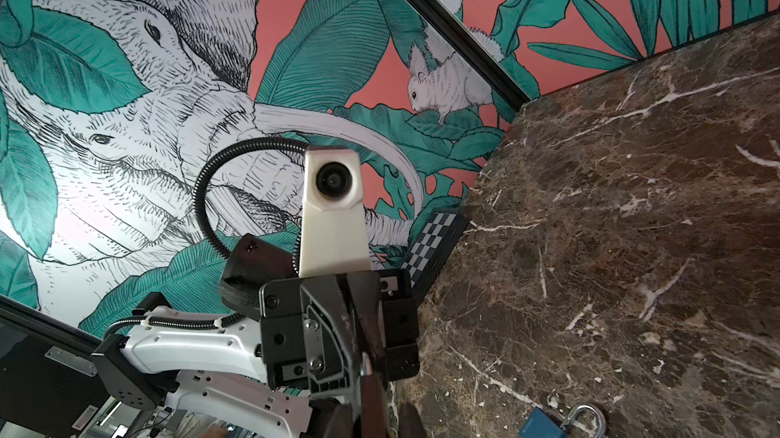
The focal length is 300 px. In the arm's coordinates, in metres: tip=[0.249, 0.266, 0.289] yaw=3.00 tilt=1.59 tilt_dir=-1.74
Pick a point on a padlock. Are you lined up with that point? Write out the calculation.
Padlock: pixel (543, 435)
Going straight down, the gripper lands: below the picture
Error right in the picture ≈ -0.047 m
Error up in the picture ≈ 0.134 m
Picture right, in the arm's axes = (cos(yaw), sin(yaw)) = (cos(3.00), sin(3.00)) = (-0.990, 0.141)
Picture up, in the arm's axes = (-sin(yaw), cos(yaw)) = (-0.141, -0.990)
Move = error right * picture right + error up * picture up = -0.047 * (-0.990, 0.141) + 0.134 * (-0.141, -0.990) = (0.028, -0.139) m
Target = tip + move = (0.249, 0.266) + (0.028, -0.139) = (0.277, 0.127) m
Length of the move = sqrt(0.028^2 + (-0.139)^2) = 0.142 m
Lined up (within 0.02 m)? 0.142 >= 0.02, so no
